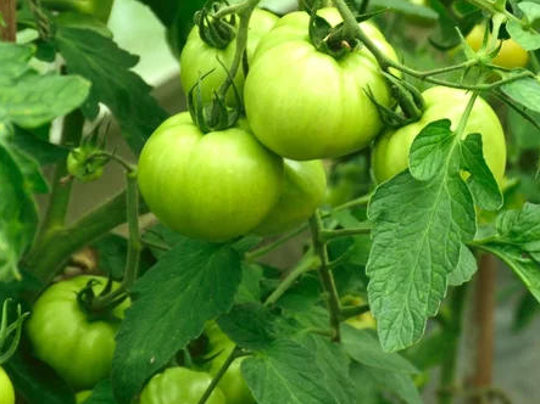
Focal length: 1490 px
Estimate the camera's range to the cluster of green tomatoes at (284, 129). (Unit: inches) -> About 27.7 inches.
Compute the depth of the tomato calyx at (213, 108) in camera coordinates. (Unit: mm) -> About 735 millimetres.
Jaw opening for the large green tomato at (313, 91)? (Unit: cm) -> About 7.2 centimetres.
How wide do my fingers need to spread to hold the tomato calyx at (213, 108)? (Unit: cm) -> About 2.6 centimetres.
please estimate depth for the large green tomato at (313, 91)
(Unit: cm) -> About 69.8 centimetres.
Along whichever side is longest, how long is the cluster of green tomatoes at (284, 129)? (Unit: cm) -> About 17.1 centimetres.
